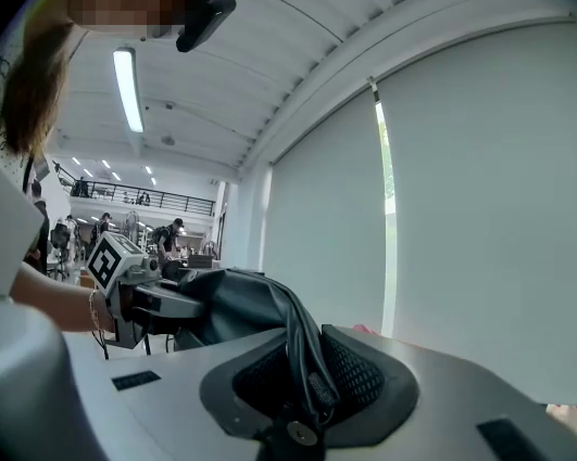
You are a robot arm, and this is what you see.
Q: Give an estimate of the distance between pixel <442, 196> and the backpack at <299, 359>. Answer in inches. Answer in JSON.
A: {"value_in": 36.4}
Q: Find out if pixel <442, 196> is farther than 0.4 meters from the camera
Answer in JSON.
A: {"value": true}
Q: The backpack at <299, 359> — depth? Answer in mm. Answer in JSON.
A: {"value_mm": 80}
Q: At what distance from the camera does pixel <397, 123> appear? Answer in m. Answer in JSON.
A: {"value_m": 0.851}
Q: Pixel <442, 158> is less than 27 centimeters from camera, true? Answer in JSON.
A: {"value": false}
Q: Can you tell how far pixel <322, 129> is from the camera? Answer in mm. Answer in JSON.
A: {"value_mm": 1583}
